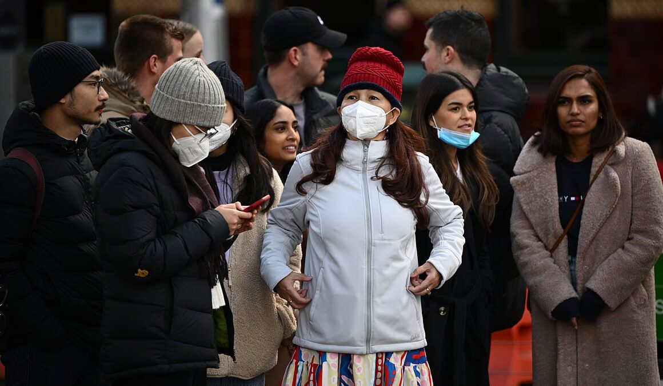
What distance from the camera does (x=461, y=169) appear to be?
1022 cm

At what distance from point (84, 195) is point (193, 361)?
1403 mm

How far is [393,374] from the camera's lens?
26.2 ft

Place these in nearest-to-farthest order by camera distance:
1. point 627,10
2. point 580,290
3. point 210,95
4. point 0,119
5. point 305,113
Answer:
point 210,95, point 580,290, point 305,113, point 0,119, point 627,10

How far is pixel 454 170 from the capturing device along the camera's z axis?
32.9 feet

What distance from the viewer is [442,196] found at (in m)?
8.59

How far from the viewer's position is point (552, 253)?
32.9ft

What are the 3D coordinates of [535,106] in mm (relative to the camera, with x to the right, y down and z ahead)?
(2590, -1104, 26297)

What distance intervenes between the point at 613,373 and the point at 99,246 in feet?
10.3

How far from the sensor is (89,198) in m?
8.73

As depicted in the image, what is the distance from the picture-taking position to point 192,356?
7.54 m

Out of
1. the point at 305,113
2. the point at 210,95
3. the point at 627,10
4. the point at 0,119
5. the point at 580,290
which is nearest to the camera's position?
the point at 210,95

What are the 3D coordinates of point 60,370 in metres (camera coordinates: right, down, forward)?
(-1.11, 0.73, 8.52)

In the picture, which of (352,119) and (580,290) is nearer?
(352,119)

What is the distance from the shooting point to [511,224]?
10.3m

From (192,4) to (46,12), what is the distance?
10.5 m

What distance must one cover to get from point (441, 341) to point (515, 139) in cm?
197

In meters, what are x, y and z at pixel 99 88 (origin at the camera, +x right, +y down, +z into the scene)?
(-1.01, -0.45, 8.99)

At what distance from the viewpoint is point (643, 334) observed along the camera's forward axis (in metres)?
9.77

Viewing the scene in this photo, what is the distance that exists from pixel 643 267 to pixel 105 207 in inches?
125

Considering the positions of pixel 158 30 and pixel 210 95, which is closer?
pixel 210 95

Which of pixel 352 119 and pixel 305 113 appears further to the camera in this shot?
pixel 305 113

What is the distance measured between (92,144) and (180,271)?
615 millimetres
